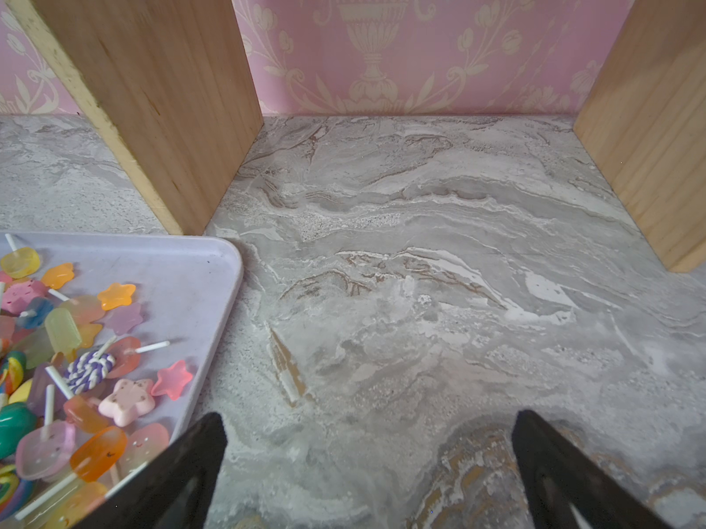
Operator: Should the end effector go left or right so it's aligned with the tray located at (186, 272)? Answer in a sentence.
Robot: The lateral correction needed for the tray is to the left.
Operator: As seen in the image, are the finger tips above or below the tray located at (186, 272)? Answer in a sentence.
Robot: The finger tips appear below the tray located at (186, 272) in the image.
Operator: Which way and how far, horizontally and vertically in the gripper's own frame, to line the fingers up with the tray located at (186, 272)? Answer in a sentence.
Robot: Aligning the claw with the tray located at (186, 272) in the tool frame takes 13.8 cm to the left and 2.2 cm down.
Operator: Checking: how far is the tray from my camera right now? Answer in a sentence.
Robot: The estimated depth of the tray from the camera is 22.8 cm.
